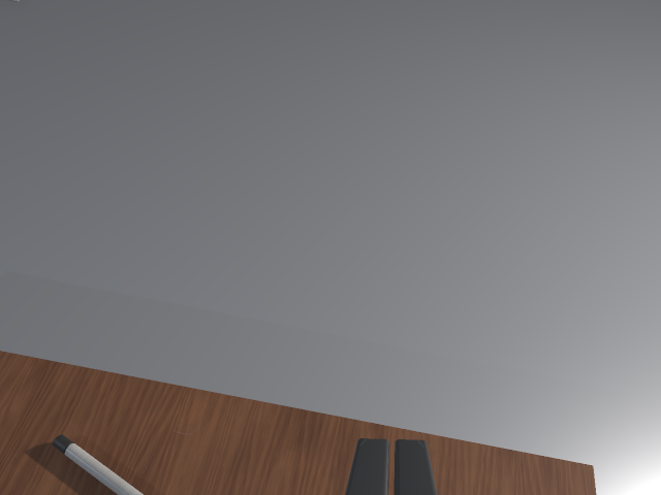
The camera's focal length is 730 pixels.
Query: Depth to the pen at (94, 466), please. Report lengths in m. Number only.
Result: 0.51
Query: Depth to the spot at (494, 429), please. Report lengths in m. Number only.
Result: 1.44
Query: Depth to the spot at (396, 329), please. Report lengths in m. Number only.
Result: 1.60
